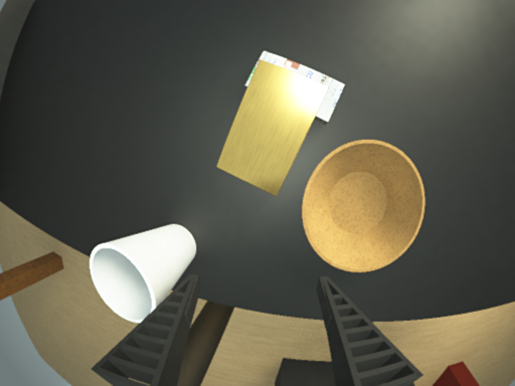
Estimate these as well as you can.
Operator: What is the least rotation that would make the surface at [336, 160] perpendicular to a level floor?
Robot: 38 degrees.
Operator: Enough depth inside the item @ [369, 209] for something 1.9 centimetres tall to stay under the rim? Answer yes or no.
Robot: Yes.
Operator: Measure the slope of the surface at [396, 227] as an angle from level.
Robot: 50 degrees.
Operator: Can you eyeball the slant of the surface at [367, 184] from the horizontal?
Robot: 0 degrees.
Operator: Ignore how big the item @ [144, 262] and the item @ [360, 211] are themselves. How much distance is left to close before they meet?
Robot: 11.4 centimetres.
